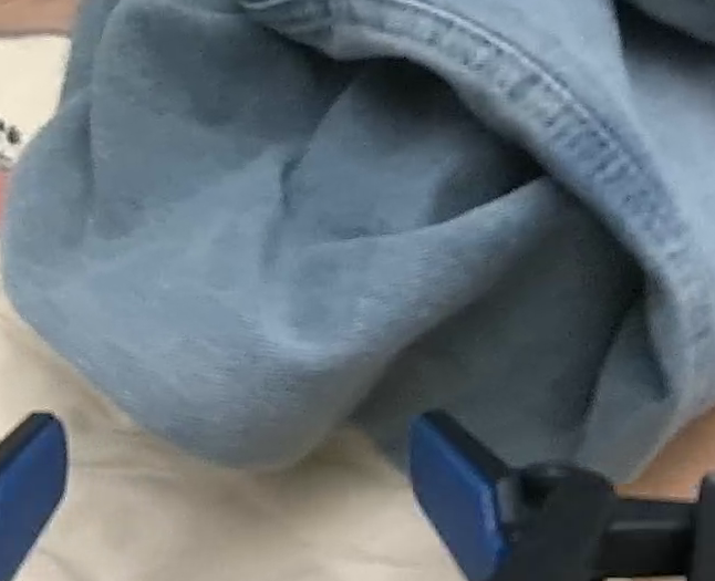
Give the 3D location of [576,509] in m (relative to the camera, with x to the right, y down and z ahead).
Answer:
(0.027, 0.026, 0.093)

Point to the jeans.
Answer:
(522, 144)

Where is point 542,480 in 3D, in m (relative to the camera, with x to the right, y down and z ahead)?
(0.025, 0.025, 0.103)

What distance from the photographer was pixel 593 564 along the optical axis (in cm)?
8.3

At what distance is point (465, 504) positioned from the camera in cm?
11.1

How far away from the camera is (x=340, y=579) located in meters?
0.219

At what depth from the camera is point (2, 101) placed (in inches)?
9.86

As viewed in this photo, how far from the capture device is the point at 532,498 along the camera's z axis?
0.338ft

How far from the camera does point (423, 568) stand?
0.227 metres

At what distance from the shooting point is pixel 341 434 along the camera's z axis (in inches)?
9.34

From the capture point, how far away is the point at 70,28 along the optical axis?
263 mm
